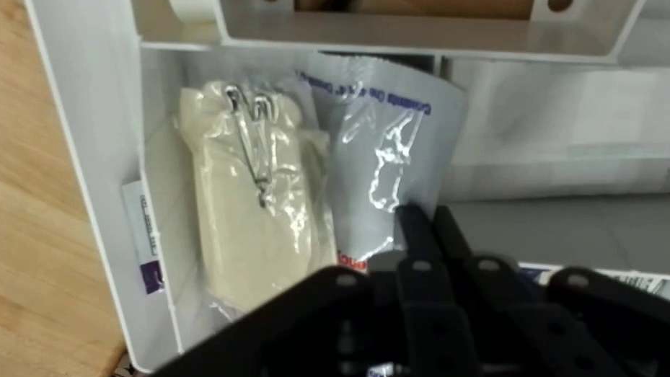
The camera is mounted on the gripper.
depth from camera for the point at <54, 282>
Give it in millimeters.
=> around 281mm
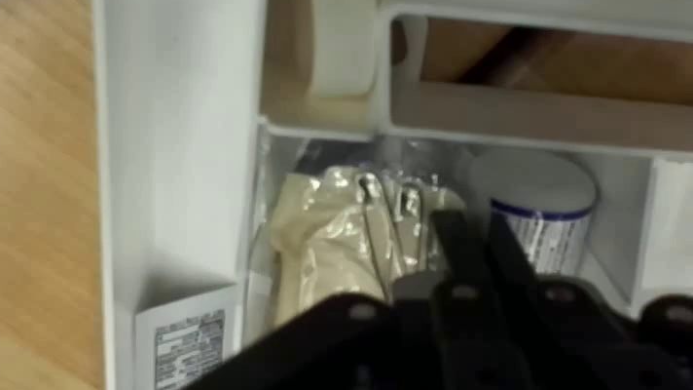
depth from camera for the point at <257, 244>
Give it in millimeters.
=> around 194mm
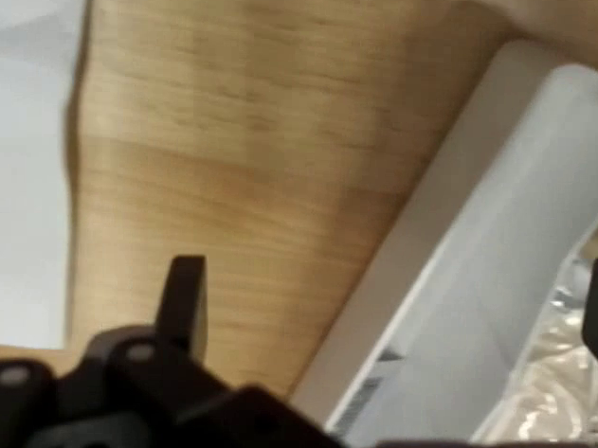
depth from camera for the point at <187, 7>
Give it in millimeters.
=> around 183mm
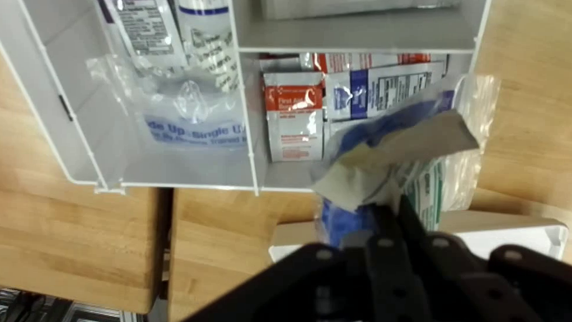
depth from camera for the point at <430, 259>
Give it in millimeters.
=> around 116mm
